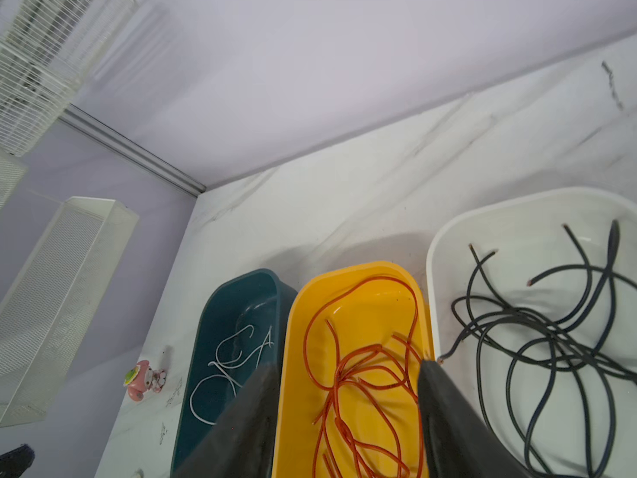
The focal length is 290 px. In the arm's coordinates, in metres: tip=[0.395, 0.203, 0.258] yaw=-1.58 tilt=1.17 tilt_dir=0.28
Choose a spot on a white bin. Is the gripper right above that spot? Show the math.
White bin: at (432, 251)
Spot straight below the gripper: (490, 407)
Gap right in the image: about -0.006 m
Gap up in the image: about 0.116 m
Image right, in the arm's axes = (cos(yaw), sin(yaw)) = (cos(-1.58), sin(-1.58)) = (-0.009, -1.000)
Image up, in the arm's axes = (-sin(yaw), cos(yaw)) = (1.000, -0.009)
Move = gap right * image right + gap up * image up = -0.006 * (-0.009, -1.000) + 0.116 * (1.000, -0.009) = (0.116, 0.005) m
Target = tip + move = (0.395, 0.203) + (0.116, 0.005) = (0.511, 0.208) m
Length of the move = sqrt(0.116^2 + 0.005^2) = 0.116 m
Lined up (within 0.02 m)? 0.116 >= 0.02, so no
